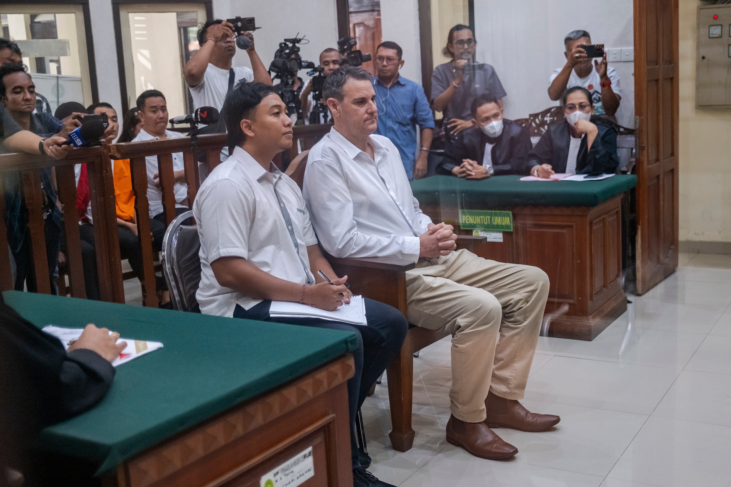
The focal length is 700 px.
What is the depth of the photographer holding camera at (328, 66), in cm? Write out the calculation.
Endpoints: (327, 48), (308, 124)
Actual size ≈ 43.1 cm
Apparent size = √((327 − 308)² + (124 − 48)²) = 78 px
Depth = focal length × actual size ÷ apparent size = 700 × 43.1 ÷ 78 = 386.8 cm
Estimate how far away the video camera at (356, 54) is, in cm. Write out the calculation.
Endpoints: (348, 36), (359, 66)
Actual size ≈ 15.5 cm
Apparent size = √((359 − 348)² + (66 − 36)²) = 32 px
Depth = focal length × actual size ÷ apparent size = 700 × 15.5 ÷ 32 = 339.1 cm
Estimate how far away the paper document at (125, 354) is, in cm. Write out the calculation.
Endpoints: (43, 328), (160, 347)
Actual size ≈ 21.2 cm
Apparent size = √((160 − 43)² + (347 − 328)²) = 119 px
Depth = focal length × actual size ÷ apparent size = 700 × 21.2 ÷ 119 = 124.7 cm
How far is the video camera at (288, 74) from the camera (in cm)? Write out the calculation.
Endpoints: (308, 40), (288, 116)
Actual size ≈ 35.8 cm
Apparent size = √((308 − 288)² + (116 − 40)²) = 79 px
Depth = focal length × actual size ÷ apparent size = 700 × 35.8 ÷ 79 = 317.2 cm
